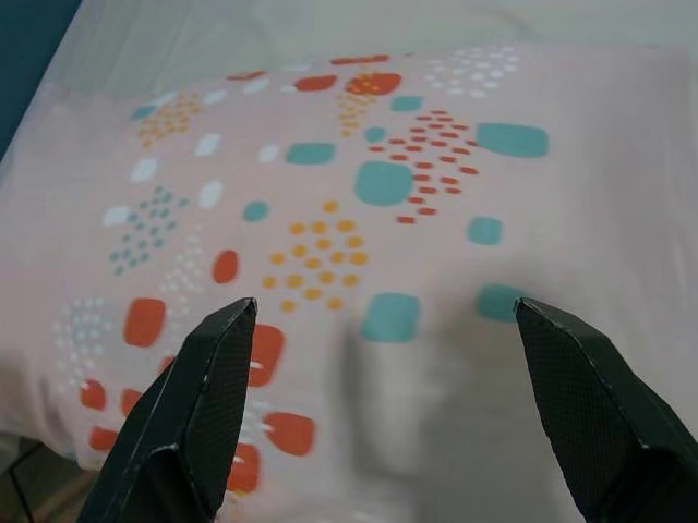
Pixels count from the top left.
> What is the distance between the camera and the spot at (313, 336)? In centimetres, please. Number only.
21.0
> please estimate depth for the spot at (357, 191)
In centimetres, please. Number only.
22.8
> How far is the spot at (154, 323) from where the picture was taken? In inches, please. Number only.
9.9
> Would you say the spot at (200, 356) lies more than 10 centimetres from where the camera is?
no
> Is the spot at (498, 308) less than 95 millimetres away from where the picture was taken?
no
